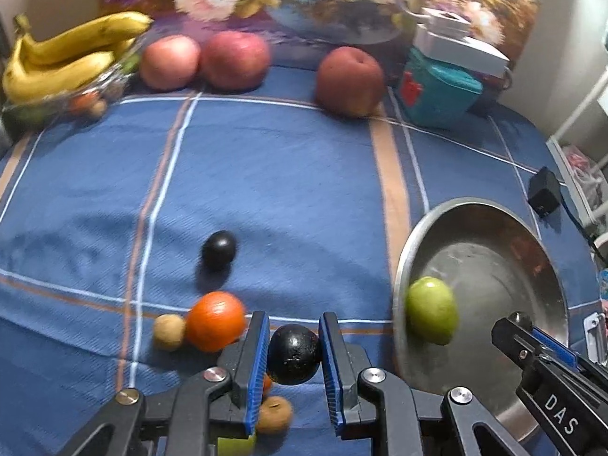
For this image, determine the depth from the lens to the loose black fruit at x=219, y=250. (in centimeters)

~18.6 cm

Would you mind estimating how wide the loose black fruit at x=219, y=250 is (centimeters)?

~2.5 cm

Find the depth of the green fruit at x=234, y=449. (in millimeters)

~128 mm

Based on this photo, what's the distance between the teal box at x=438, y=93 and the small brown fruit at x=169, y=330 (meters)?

~0.335 m

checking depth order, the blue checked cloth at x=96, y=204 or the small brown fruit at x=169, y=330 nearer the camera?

The small brown fruit

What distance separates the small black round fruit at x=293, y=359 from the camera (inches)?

~3.9 in

